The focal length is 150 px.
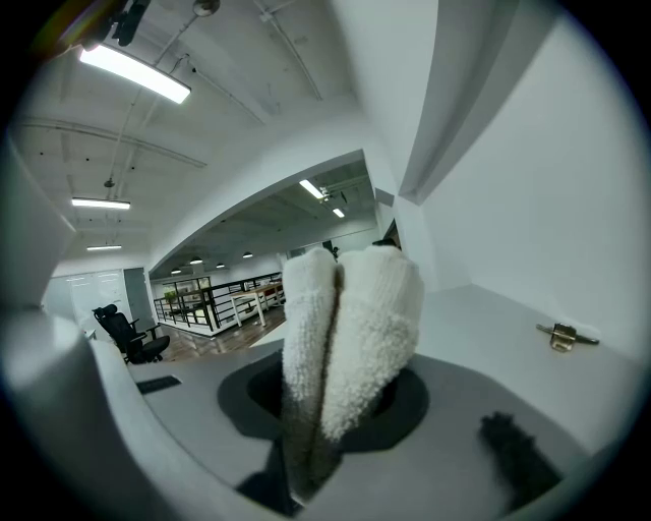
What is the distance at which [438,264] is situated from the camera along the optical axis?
41.29 inches

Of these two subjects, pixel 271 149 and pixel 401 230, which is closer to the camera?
pixel 401 230

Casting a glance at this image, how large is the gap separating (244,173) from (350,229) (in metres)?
3.66

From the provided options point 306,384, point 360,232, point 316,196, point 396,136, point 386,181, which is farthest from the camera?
point 360,232

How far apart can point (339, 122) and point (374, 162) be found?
76.9cm

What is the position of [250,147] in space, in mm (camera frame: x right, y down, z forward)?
(-1183, -1773, 1895)

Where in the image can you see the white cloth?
(352, 336)

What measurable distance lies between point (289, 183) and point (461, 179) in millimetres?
1865

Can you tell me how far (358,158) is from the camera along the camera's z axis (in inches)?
62.36

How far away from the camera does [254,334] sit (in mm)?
2455

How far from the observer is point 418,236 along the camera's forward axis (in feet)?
4.00

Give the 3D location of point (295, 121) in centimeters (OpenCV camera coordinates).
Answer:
(-43.3, -190.6, 163.1)

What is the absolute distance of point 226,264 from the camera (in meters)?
4.67

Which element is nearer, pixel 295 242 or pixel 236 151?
pixel 236 151

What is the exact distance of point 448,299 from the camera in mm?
537

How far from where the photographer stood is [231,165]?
80.61 inches

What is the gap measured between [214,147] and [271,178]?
65.26 inches

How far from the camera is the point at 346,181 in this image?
3.31 m
